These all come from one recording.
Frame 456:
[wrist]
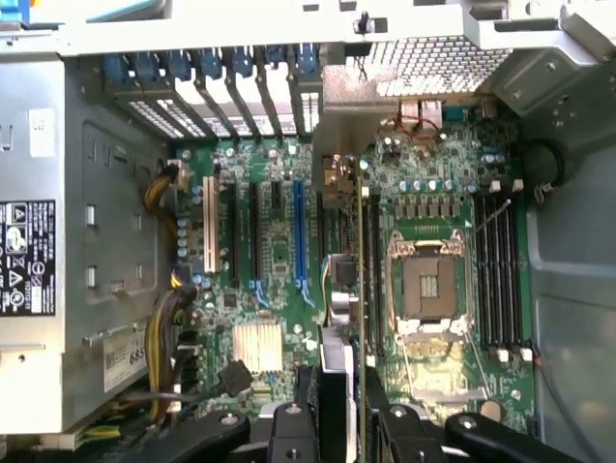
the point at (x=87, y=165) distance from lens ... 0.23 meters
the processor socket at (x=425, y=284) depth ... 0.35 meters
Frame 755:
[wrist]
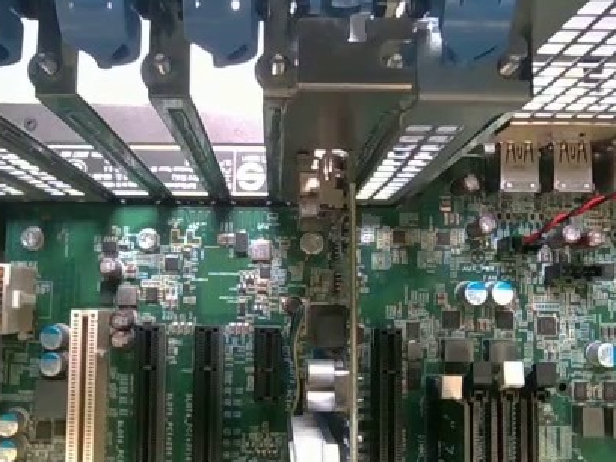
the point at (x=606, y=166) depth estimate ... 0.20 meters
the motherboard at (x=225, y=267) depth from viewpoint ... 0.21 meters
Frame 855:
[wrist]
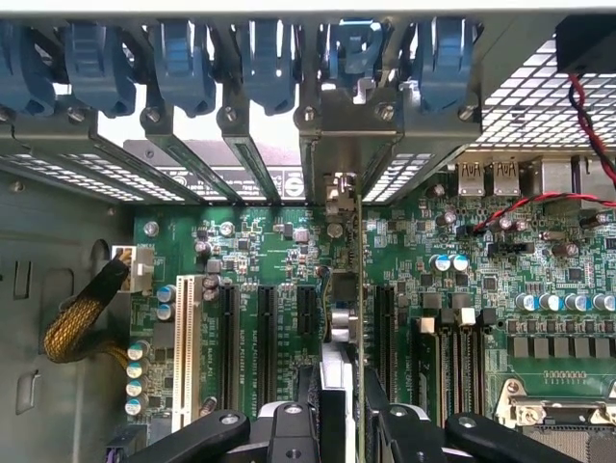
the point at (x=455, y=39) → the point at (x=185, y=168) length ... 0.09 meters
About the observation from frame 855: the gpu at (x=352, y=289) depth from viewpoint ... 0.14 meters
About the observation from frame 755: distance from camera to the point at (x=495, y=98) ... 0.11 meters
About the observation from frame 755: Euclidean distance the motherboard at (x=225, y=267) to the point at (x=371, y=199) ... 0.06 meters
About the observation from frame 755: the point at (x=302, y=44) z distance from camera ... 0.11 meters
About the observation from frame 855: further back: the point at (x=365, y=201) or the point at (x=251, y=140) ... The point at (x=365, y=201)
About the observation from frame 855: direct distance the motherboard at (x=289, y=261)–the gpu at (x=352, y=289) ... 0.07 meters
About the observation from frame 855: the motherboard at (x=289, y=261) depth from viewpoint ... 0.21 meters
